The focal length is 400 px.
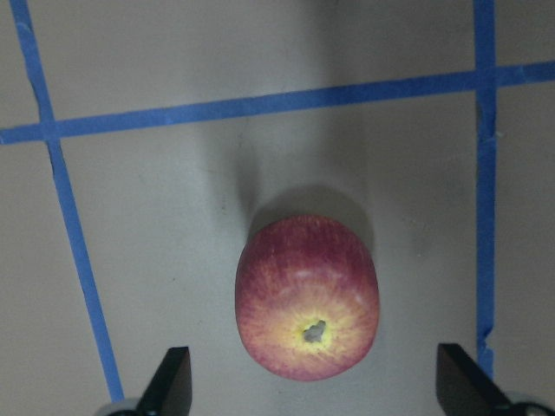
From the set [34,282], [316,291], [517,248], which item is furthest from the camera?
[34,282]

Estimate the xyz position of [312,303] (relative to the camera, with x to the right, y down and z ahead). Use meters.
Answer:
(0.014, 0.041, 0.174)

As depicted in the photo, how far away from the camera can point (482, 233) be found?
225 mm

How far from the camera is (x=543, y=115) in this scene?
20.8 cm

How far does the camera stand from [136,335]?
0.257m

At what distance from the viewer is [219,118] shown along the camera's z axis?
0.219m

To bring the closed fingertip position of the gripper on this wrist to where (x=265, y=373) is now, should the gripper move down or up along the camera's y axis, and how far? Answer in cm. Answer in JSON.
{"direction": "down", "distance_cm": 4.9}

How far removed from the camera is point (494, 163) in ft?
0.696

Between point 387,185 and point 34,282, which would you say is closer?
point 387,185

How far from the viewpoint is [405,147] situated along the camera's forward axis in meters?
0.217

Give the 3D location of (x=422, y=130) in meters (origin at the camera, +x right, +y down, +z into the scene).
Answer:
(0.076, -0.042, 0.214)

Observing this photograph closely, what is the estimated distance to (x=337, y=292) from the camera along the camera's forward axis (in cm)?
17.4

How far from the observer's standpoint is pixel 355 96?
210 mm

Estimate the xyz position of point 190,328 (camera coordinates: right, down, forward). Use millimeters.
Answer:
(-56, 75, 253)

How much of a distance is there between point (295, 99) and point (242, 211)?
0.069m

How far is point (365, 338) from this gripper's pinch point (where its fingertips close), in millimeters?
32

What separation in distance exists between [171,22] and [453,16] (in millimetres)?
142

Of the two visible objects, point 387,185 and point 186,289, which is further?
point 186,289

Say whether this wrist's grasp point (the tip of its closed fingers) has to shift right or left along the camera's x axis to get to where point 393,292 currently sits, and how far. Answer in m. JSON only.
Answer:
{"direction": "right", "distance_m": 0.055}

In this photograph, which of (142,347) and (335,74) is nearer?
(335,74)

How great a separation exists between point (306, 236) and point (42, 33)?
0.175m

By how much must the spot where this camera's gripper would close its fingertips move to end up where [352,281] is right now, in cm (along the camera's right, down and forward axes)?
(1.9, -2.6, 1.6)

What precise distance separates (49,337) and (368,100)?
24.4 cm

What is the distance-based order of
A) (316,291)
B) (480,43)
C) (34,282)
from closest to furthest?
(316,291)
(480,43)
(34,282)

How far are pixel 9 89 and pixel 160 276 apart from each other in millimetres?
133

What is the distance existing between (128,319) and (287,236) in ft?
0.429

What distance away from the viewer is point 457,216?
0.738 ft
